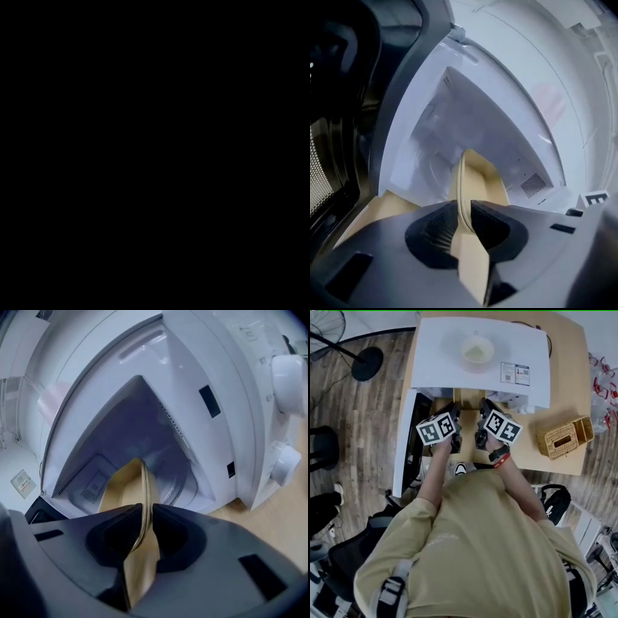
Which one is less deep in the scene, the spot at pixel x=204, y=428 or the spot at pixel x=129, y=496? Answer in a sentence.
The nearer to the camera, of the spot at pixel x=204, y=428 and the spot at pixel x=129, y=496, is the spot at pixel x=204, y=428.
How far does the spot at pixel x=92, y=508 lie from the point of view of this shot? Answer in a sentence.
The depth of the spot at pixel x=92, y=508 is 24 cm.
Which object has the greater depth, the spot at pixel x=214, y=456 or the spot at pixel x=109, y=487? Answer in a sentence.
Of the spot at pixel x=214, y=456 and the spot at pixel x=109, y=487, the one with the larger depth is the spot at pixel x=109, y=487.
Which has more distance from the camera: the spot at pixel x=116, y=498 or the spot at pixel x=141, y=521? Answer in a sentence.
Between the spot at pixel x=116, y=498 and the spot at pixel x=141, y=521, the one that lies farther from the camera is the spot at pixel x=116, y=498.
